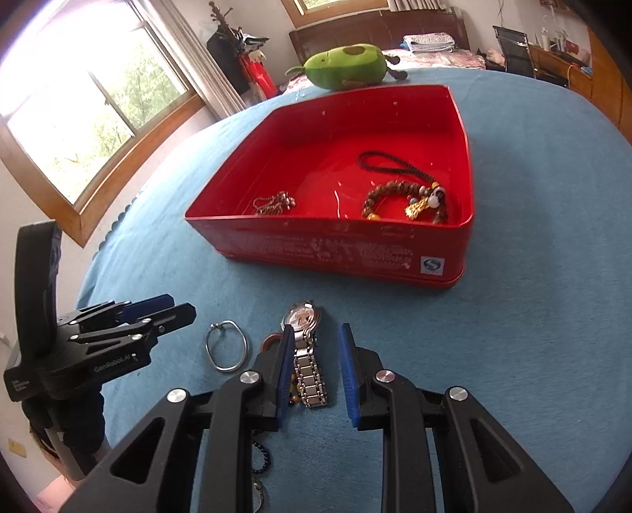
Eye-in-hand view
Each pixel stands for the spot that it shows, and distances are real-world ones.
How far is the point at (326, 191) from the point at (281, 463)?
26.2 cm.
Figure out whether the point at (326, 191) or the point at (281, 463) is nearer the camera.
The point at (281, 463).
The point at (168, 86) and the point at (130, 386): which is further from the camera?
The point at (168, 86).
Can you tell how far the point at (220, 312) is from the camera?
22.4 cm.
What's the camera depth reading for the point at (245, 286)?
23.0 cm.
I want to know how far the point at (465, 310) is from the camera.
14.5 cm.
